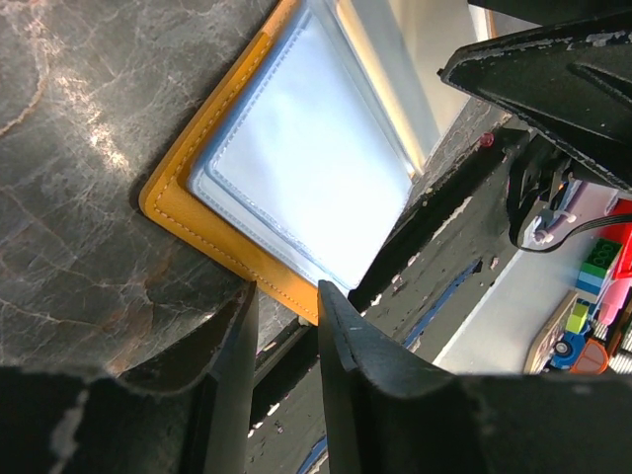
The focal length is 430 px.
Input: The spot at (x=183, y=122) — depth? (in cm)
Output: 11.0cm.
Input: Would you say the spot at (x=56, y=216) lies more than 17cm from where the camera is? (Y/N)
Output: N.
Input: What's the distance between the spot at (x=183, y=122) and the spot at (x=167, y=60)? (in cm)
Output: 1.6cm.
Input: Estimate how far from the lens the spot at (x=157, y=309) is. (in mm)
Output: 124mm.
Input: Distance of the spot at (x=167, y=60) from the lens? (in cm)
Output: 10.1cm.
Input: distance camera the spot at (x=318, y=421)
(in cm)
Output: 22.1cm.
